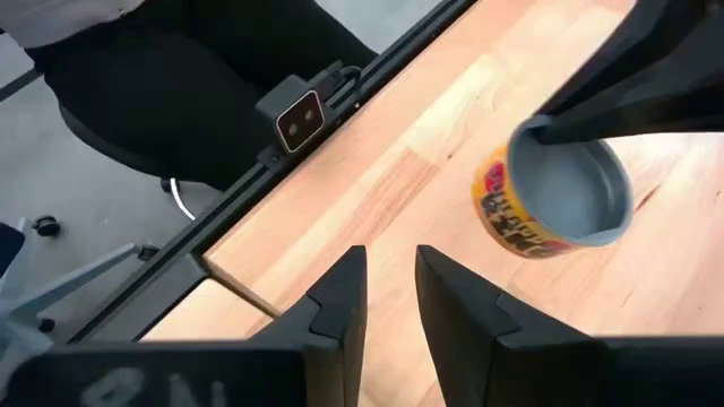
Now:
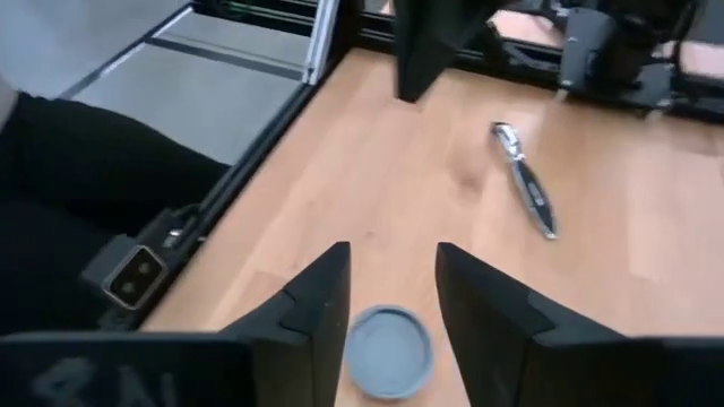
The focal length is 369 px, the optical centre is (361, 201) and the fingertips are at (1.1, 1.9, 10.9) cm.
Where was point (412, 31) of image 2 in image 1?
out of view
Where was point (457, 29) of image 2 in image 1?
out of view
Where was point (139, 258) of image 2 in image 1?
[308, 103]
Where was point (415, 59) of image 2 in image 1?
out of view
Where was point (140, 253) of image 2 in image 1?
[309, 98]
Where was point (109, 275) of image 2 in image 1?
[281, 110]
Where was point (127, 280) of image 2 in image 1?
[294, 122]
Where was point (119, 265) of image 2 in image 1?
[291, 103]
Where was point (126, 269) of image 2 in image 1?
[294, 110]
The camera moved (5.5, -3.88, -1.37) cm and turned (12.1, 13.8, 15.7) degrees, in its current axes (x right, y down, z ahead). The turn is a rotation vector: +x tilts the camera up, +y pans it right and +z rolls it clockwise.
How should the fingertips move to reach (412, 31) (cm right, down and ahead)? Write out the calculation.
In image 1: out of view, so can't triangulate
Depth ~ 19.4 cm
Right of the camera = (x - centre x) * depth / focal length = (412 - 361) * 19.4 / 369 = 2.7 cm
Down from the camera = (y - centre y) * depth / focal length = (31 - 201) * 19.4 / 369 = -8.9 cm
From the fingertips = (right, down, depth) - fingertips = (2.7, -8.9, 19.4) - (1.1, 1.9, 10.9) = (1.6, -10.8, 8.5) cm
Between the fingers? no
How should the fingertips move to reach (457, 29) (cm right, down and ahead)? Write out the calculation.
In image 1: out of view, so can't triangulate
Depth ~ 19.0 cm
Right of the camera = (x - centre x) * depth / focal length = (457 - 361) * 19.0 / 369 = 4.9 cm
Down from the camera = (y - centre y) * depth / focal length = (29 - 201) * 19.0 / 369 = -8.9 cm
From the fingertips = (right, down, depth) - fingertips = (4.9, -8.9, 19.0) - (1.1, 1.9, 10.9) = (3.8, -10.8, 8.1) cm
Between the fingers? no
